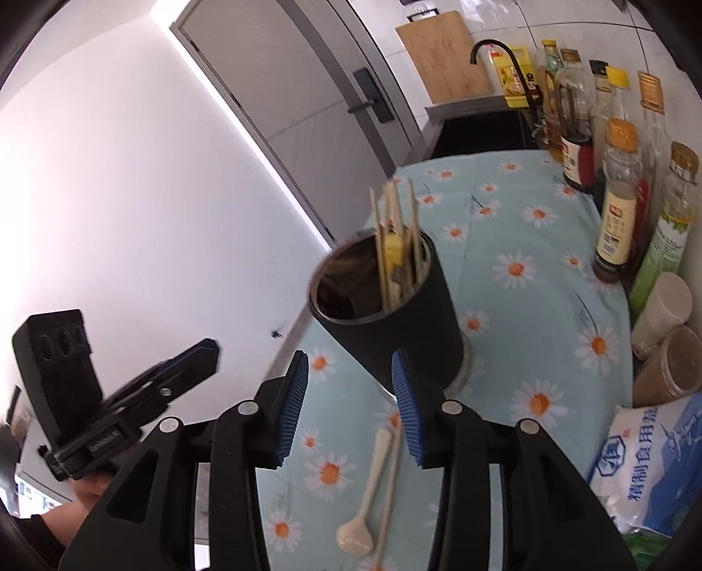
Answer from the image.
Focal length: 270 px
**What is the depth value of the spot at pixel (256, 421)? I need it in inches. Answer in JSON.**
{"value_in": 2.9}

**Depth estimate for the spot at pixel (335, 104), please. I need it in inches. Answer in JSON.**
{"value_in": 41.7}

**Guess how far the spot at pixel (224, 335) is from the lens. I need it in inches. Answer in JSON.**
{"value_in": 56.4}

